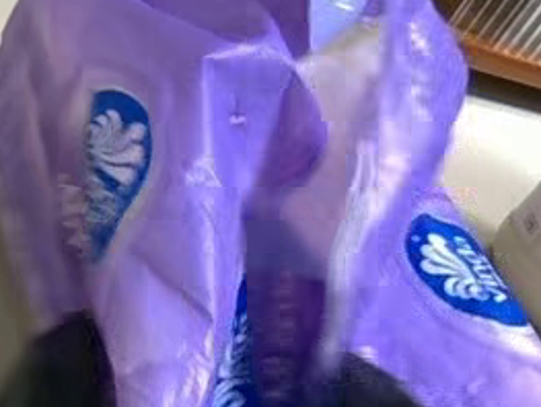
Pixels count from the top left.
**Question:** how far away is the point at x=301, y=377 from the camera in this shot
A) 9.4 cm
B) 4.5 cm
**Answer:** A

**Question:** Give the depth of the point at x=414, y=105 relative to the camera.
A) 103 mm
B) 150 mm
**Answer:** A

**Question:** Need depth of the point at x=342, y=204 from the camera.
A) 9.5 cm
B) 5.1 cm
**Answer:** A

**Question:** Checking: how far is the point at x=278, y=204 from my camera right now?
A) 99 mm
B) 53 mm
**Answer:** A

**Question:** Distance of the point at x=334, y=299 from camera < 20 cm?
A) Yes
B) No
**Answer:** A

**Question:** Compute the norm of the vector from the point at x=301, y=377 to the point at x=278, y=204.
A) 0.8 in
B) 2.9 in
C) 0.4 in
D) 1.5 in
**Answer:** A

